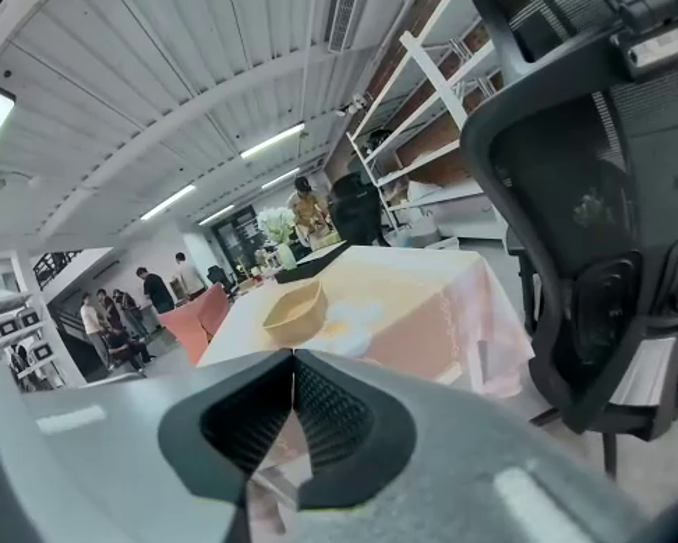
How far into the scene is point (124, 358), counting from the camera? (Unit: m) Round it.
2.47 meters

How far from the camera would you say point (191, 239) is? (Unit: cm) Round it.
421 centimeters

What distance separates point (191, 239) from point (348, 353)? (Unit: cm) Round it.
532 centimeters

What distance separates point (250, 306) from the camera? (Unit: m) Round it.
0.73 meters

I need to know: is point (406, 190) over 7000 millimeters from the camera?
no

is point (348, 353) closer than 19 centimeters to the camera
no

